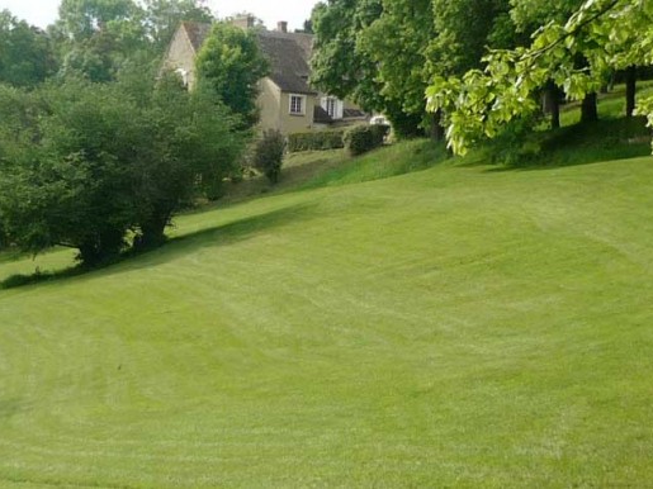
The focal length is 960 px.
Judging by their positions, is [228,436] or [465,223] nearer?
[228,436]

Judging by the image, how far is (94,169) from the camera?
41.7m

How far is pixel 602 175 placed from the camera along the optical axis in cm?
3292

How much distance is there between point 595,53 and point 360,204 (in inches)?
1141

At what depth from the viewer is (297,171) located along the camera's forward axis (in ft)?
196

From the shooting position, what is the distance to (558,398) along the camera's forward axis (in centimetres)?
1272

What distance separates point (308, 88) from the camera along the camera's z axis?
2948 inches

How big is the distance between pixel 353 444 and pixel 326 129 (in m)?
54.3

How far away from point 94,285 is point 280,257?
24.9 ft

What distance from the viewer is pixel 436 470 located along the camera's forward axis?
10.4 m

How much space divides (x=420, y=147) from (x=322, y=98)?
87.3ft

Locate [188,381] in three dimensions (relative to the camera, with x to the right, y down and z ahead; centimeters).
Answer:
(-272, 271, 1875)

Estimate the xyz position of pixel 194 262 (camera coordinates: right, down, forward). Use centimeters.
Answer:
(-477, 67, 3443)

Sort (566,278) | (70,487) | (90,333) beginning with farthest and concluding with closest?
(90,333) > (566,278) > (70,487)

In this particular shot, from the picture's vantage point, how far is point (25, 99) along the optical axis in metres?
45.1

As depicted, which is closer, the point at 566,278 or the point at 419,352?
the point at 419,352

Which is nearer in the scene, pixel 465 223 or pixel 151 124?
pixel 465 223

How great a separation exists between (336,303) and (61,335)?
26.7ft

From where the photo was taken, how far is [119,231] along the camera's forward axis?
140 ft

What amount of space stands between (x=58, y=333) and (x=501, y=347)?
564 inches

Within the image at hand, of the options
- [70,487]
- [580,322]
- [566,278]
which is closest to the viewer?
[70,487]

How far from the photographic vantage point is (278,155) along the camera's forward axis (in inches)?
2282

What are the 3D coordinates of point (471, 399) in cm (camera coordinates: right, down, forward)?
(202, 217, 1342)
